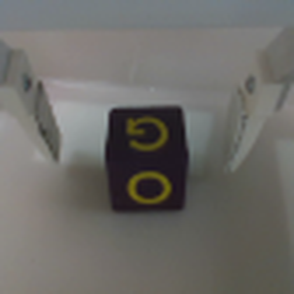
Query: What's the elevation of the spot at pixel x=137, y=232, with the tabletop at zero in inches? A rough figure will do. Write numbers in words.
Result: zero inches
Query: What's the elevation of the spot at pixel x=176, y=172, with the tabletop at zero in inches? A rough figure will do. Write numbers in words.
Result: one inch
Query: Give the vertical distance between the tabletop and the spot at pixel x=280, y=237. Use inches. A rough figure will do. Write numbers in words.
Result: zero inches
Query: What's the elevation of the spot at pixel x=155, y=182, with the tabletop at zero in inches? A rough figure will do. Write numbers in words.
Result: one inch
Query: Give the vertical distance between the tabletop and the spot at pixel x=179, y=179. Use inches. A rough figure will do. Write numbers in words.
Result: one inch
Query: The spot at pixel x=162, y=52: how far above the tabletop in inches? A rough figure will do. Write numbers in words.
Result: one inch
